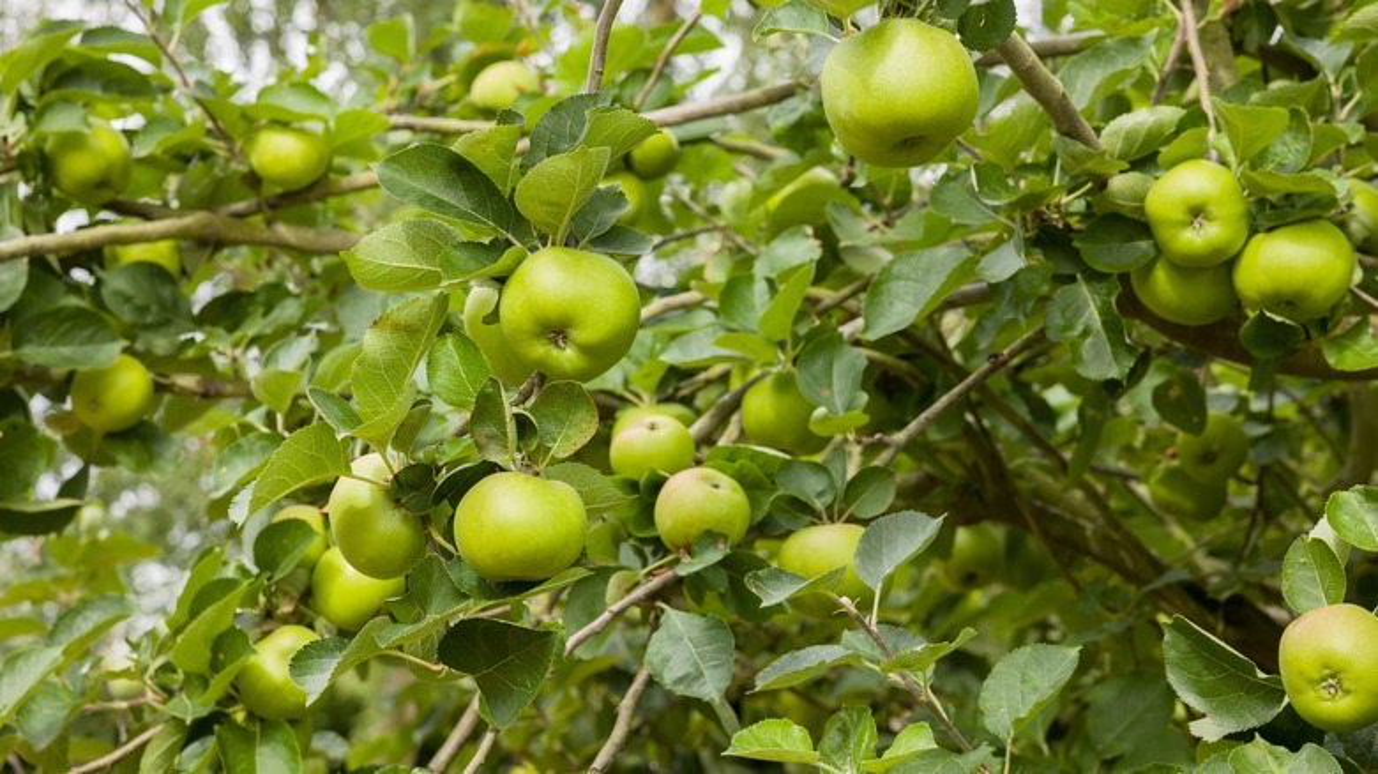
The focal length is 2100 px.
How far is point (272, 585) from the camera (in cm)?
139.4
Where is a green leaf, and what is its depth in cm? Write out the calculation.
Pixel: (1218, 682)
Edge pixels: (1163, 631), (1264, 723)
Apparent size = sqrt((1264 - 1163)^2 + (723 - 631)^2) = 137 px
True size ≈ 7.0 cm
Distance from the camera = focal length * true size / apparent size = 2100 * 7.0 / 137 = 107.3 cm
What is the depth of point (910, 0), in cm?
110.9
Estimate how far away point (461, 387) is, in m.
1.086
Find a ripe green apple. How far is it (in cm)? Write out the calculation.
Pixel: (898, 92)
Edge pixels: (824, 108), (976, 76)
Apparent size = sqrt((976 - 824)^2 + (108 - 76)^2) = 155 px
True size ≈ 8.0 cm
Distance from the camera = focal length * true size / apparent size = 2100 * 8.0 / 155 = 108.4 cm
